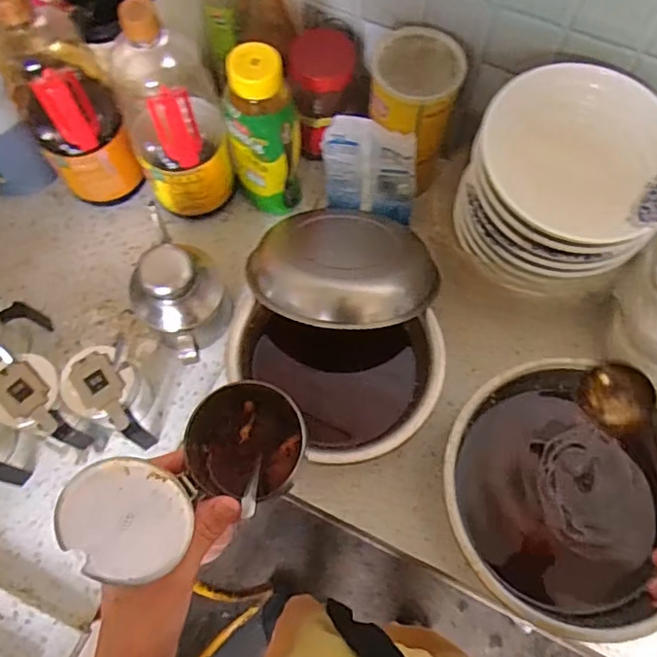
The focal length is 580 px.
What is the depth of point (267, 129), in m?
0.66
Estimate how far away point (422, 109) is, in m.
0.64
